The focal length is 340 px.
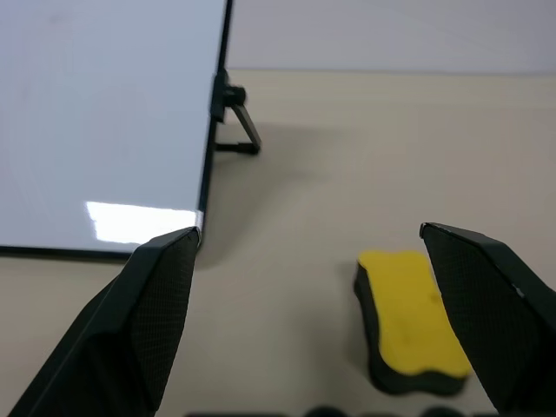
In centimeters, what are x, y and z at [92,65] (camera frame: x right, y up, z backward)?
(-12.3, 9.7, -23.1)

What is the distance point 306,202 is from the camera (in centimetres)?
26.1

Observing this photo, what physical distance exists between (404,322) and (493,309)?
0.318 feet

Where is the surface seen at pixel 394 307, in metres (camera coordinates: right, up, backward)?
(0.059, -0.049, -0.166)

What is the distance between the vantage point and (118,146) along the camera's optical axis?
0.702 feet

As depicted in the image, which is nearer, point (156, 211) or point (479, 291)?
point (479, 291)

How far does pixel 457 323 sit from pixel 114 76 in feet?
0.79

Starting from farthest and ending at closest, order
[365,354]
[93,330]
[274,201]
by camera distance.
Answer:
[274,201], [365,354], [93,330]

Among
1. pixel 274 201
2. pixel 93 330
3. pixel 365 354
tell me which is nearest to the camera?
pixel 93 330

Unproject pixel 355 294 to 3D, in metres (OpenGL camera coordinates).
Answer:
(0.047, -0.049, -0.196)

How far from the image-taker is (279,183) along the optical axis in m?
0.28

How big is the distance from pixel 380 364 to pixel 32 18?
1.020 ft

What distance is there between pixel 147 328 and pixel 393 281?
5.61 inches

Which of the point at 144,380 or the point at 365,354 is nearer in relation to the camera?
the point at 144,380

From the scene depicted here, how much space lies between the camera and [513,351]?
0.07 m

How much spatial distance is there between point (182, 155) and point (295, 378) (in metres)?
0.14

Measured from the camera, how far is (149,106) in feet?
0.72

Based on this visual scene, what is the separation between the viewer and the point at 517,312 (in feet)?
0.21

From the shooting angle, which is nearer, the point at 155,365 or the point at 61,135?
the point at 155,365

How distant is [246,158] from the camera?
312mm

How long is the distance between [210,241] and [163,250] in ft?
0.52

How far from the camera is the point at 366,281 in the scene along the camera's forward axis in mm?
181

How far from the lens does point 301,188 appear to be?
0.901ft
